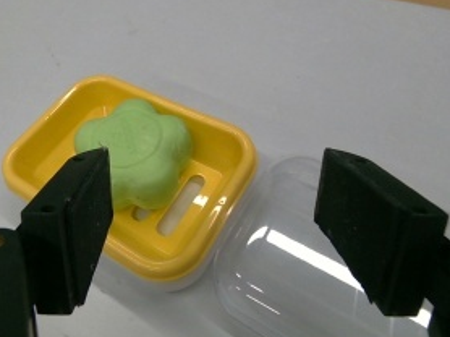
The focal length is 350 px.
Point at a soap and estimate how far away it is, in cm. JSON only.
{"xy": [138, 149], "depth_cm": 18.1}
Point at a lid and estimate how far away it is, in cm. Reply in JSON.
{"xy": [295, 264], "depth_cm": 18.4}
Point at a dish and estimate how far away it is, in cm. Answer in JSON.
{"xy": [34, 156], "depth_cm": 21.4}
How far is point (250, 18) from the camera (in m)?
0.308
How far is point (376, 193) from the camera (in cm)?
7.6
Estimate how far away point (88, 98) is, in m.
0.234
